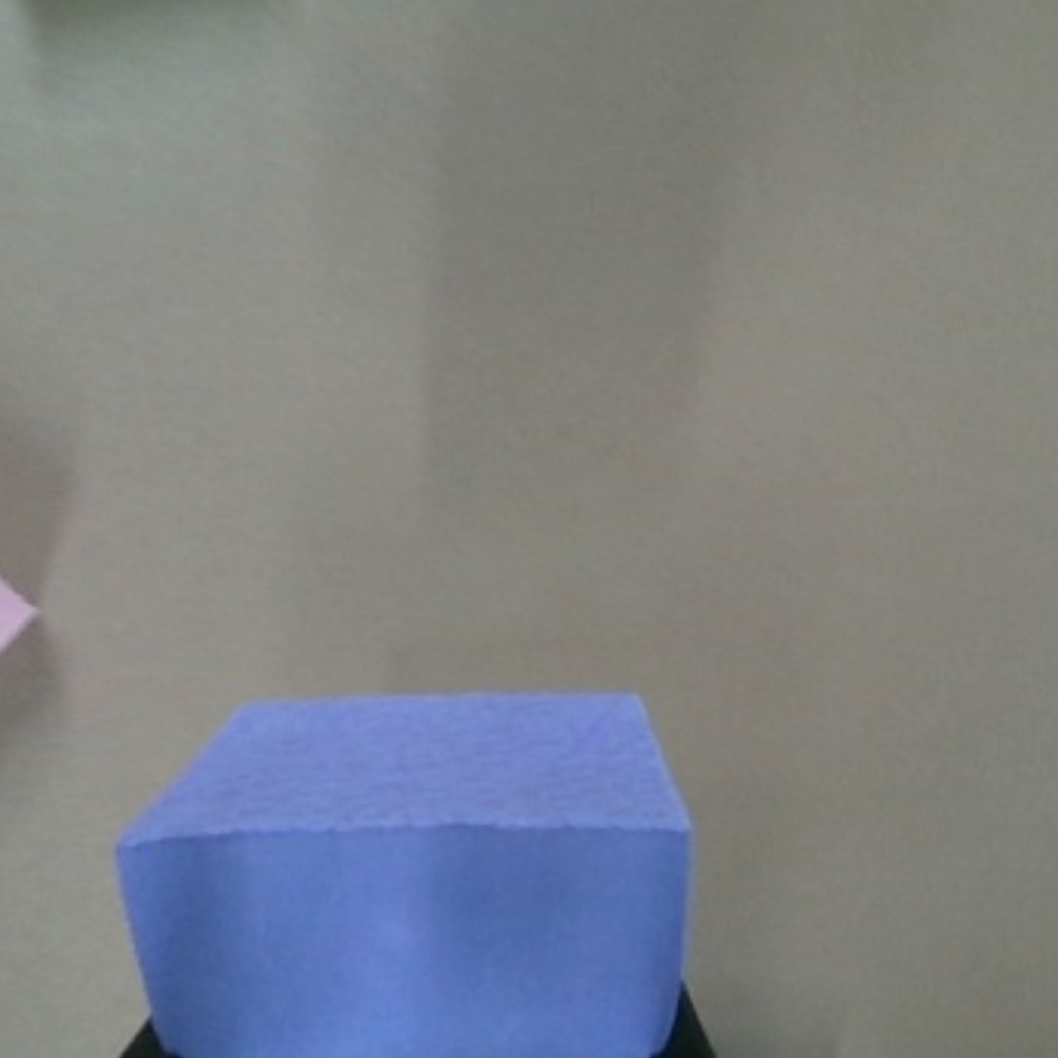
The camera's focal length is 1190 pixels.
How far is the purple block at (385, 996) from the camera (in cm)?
12.2
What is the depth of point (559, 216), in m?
0.290
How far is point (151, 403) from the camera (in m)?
0.286
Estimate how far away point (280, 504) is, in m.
0.294
